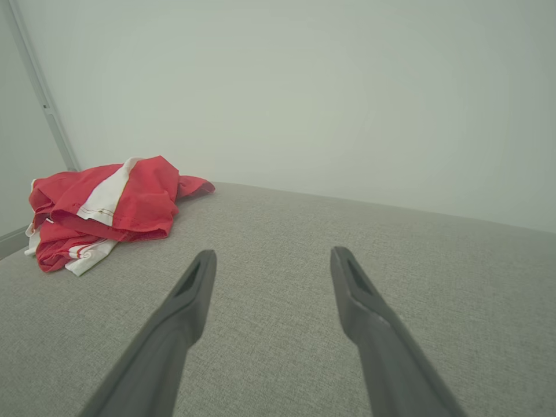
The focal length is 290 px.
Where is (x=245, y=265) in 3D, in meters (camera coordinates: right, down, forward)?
(-0.037, 0.064, 0.318)

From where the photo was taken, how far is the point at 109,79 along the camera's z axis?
95.7 centimetres

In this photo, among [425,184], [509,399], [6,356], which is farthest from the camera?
[425,184]

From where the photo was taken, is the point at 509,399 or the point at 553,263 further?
the point at 553,263

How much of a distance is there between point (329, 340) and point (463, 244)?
0.215m

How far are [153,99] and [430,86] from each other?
75.7cm

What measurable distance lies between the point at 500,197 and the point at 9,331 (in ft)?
2.455

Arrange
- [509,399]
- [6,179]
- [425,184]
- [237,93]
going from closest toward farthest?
[509,399] → [425,184] → [237,93] → [6,179]

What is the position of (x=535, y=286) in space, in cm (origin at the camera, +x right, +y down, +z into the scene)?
(24.3, 7.3, 26.3)

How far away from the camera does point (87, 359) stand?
233 millimetres

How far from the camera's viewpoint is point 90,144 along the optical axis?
120.2cm

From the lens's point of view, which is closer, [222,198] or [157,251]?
[157,251]

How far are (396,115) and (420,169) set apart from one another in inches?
4.58

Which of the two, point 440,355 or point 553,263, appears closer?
point 440,355

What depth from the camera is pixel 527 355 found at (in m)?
0.201

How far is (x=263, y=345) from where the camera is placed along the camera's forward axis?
22.5 cm

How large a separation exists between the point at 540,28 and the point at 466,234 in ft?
1.115

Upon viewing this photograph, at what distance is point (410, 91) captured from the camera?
0.542 m

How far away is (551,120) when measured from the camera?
45.4 cm

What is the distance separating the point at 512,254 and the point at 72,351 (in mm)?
456

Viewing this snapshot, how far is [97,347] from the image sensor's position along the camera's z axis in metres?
0.242

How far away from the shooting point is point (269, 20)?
0.627 metres

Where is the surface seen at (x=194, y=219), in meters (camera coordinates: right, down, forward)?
(-0.128, 0.017, 0.437)
